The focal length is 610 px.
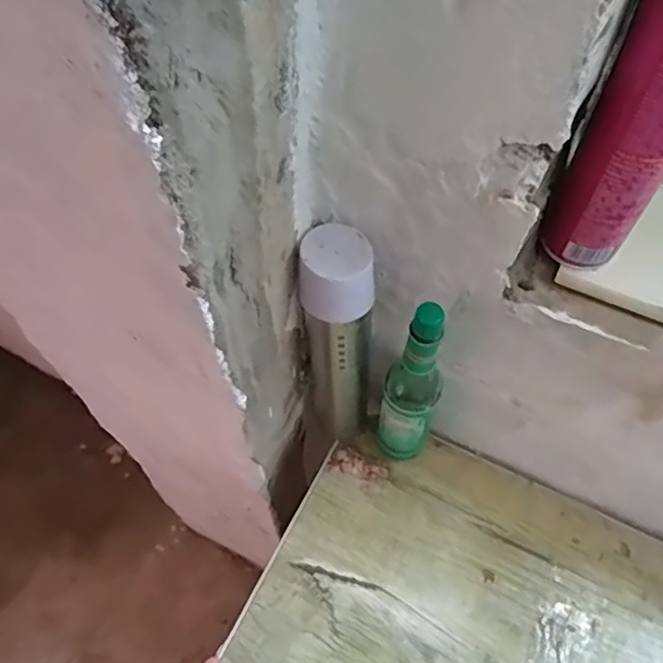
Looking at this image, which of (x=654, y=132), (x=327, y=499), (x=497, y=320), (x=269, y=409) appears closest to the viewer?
(x=654, y=132)

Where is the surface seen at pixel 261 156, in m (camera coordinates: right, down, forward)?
(-0.035, -0.088, 0.308)

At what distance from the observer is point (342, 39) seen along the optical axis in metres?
0.313

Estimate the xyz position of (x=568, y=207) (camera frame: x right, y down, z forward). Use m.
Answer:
(0.146, -0.076, 0.375)

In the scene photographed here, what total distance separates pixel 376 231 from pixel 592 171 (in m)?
0.141

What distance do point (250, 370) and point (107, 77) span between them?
257mm

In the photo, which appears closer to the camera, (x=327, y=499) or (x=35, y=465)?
(x=327, y=499)

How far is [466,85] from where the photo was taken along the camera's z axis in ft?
0.973

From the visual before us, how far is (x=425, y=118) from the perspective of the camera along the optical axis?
0.323 metres

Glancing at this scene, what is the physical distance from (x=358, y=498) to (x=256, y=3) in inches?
18.26

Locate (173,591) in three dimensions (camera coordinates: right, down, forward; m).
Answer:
(-0.310, 0.510, 1.209)

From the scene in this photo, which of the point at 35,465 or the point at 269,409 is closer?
the point at 269,409

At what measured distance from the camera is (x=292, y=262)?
425 mm

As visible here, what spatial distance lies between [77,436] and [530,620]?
1.180 meters

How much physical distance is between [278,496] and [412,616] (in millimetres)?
223

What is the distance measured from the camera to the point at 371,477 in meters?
0.609

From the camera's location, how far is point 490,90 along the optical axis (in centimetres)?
29.1

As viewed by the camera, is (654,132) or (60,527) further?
(60,527)

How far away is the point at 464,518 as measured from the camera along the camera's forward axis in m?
0.586

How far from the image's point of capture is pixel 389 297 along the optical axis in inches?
18.77

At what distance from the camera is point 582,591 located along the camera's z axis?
1.808ft

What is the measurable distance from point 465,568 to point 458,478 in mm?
85

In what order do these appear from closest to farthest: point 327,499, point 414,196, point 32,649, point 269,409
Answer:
point 414,196
point 269,409
point 327,499
point 32,649
